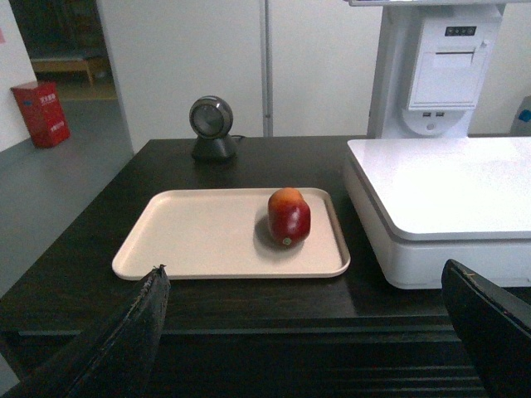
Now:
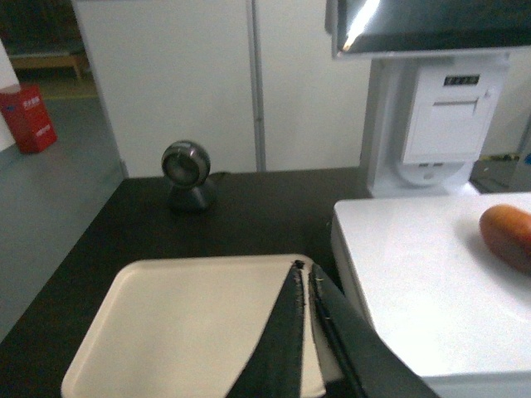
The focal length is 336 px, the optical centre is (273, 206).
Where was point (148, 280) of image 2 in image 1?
[179, 205]
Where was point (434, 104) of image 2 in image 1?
[436, 53]
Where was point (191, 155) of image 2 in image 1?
[217, 107]
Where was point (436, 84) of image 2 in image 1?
[437, 35]
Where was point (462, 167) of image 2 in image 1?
[461, 118]
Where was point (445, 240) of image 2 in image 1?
[446, 163]
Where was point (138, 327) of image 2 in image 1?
[174, 234]
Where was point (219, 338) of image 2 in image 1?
[246, 242]
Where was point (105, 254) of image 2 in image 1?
[138, 188]
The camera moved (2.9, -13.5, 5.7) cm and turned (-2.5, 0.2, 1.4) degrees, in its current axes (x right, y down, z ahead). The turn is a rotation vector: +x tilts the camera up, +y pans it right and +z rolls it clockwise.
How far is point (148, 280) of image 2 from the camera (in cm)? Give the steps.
In image 1: (179, 205)
Lens distortion: small
Corrected for the turn = (179, 205) rotated by (2.5, -0.2, -1.4) degrees = (177, 193)
Parallax in y = 193 − 280 = -87 px
Pixels from centre = 193 − 206 = -13 px
Depth = (focal length × move down − pixels from centre × move ahead) / parallax = (336 × (-13.5) − (-13) × 5.7) / (-87) = (-4536 − (-74.1)) / (-87) = -4461.9 / (-87) = 51.3 cm
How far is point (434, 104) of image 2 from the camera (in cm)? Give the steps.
In image 1: (436, 53)
Lens distortion: small
Corrected for the turn = (436, 53) rotated by (2.5, -0.2, -1.4) degrees = (434, 31)
Parallax in y = 31 − 104 = -73 px
Pixels from centre = 31 − 206 = -175 px
Depth = (focal length × move down − pixels from centre × move ahead) / parallax = (336 × (-13.5) − (-175) × 5.7) / (-73) = (-4536 − (-997.5)) / (-73) = -3538.5 / (-73) = 48.5 cm
